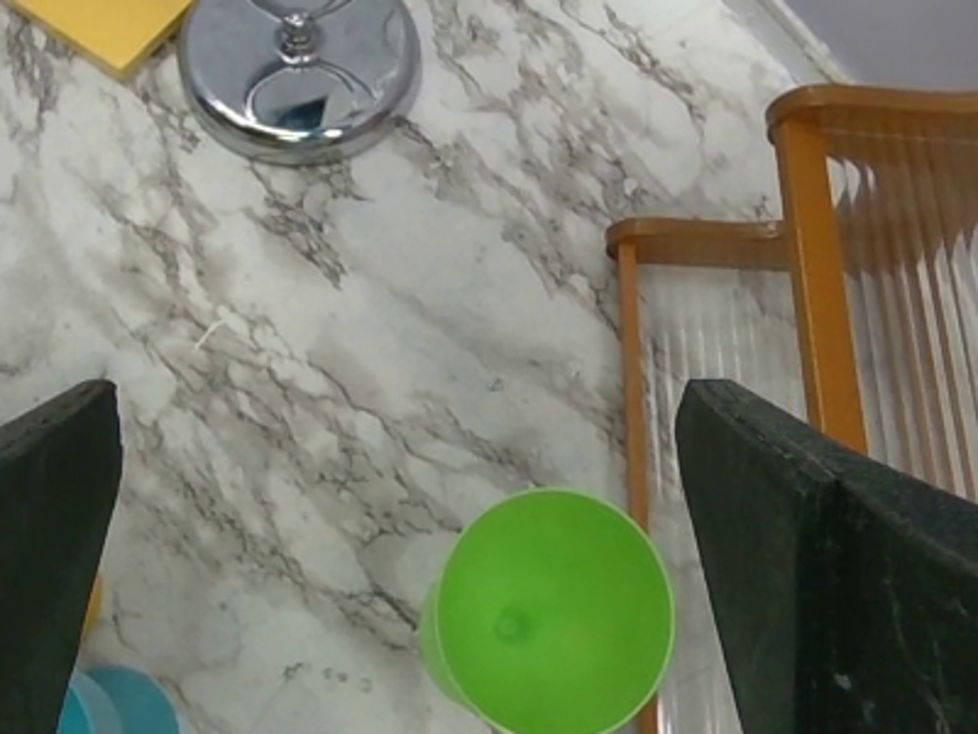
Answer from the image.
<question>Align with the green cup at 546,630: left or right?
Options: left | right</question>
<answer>right</answer>
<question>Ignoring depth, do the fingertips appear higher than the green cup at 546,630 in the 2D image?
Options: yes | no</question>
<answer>yes</answer>
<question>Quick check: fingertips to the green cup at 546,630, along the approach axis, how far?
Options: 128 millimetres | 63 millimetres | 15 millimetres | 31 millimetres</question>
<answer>63 millimetres</answer>
